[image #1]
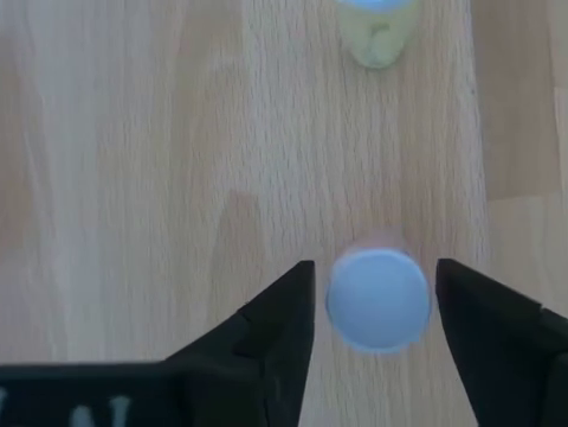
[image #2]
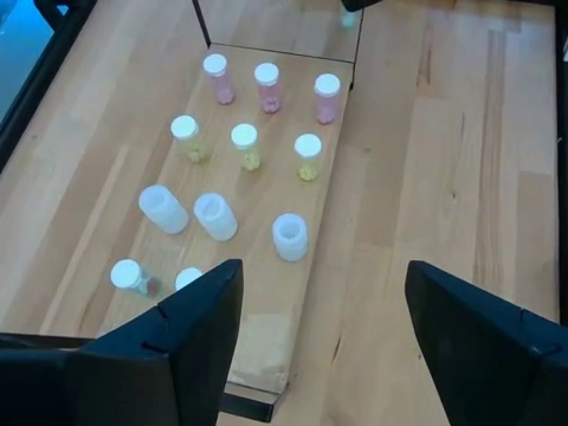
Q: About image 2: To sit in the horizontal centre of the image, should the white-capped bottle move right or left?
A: Right.
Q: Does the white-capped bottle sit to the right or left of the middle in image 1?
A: Right.
